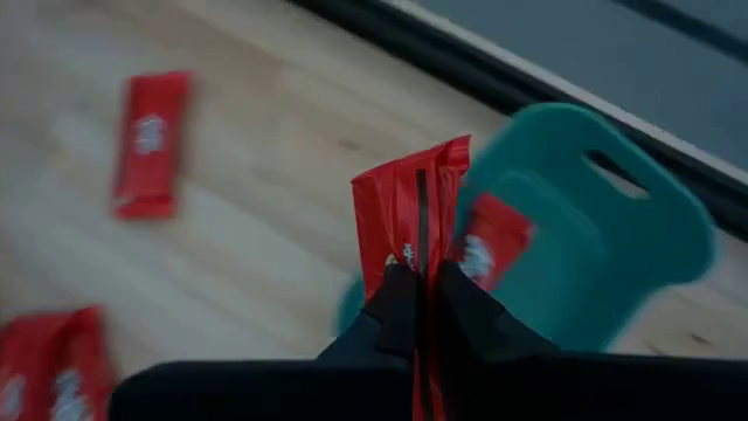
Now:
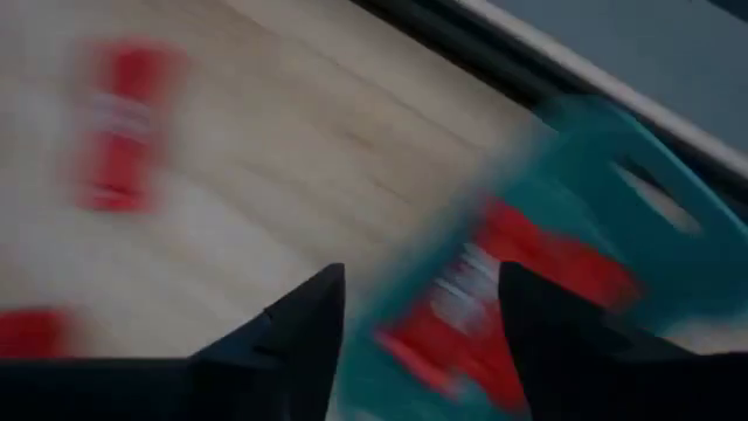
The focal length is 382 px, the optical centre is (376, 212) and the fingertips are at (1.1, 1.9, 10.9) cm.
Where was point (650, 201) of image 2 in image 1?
[612, 181]
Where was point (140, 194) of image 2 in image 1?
[166, 199]
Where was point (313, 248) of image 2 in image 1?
[319, 244]
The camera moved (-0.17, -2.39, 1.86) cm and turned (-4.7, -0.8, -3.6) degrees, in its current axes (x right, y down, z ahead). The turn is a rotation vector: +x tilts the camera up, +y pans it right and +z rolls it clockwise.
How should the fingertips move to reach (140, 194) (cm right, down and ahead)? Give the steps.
In image 1: (166, 199)
Lens distortion: small
Corrected for the turn = (166, 199) rotated by (4.7, 0.8, 3.6) degrees = (174, 155)
Shift in y = 155 - 194 = -39 px
Pixels from centre = 155 - 212 = -57 px
Depth = (focal length * move down - pixels from centre * move ahead) / shift = (382 * (-2.39) - (-57) * 1.86) / (-39) = (-912.98 - (-106.02)) / (-39) = -806.96 / (-39) = 20.7 cm
Right of the camera = (x - centre x) * depth / focal length = (140 - 376) * 20.7 / 382 = -12.8 cm
Down from the camera = (y - centre y) * depth / focal length = (194 - 212) * 20.7 / 382 = -1.0 cm
Offset = (right, down, depth) - fingertips = (-12.8, -1.0, 20.7) - (1.1, 1.9, 10.9) = (-13.9, -2.9, 9.8) cm
Would closing now pinch that exact spot? no
